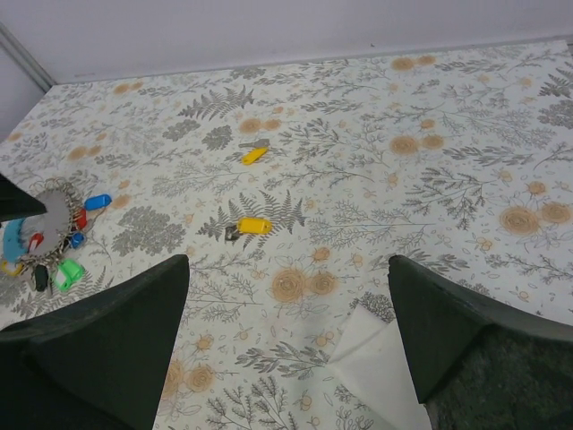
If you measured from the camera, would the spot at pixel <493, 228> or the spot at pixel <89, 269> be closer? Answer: spot at pixel <493, 228>
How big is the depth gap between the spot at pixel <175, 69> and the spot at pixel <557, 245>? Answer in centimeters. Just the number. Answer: 41.0
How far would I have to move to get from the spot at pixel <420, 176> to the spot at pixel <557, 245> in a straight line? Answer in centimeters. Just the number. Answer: 17.1
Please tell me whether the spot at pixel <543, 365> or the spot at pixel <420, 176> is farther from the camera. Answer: spot at pixel <420, 176>
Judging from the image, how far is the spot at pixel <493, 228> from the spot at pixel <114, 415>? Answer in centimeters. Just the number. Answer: 42.3
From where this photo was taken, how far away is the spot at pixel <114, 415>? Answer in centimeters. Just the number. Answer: 8.8
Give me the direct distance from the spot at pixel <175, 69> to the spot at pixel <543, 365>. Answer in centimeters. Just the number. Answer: 86.6
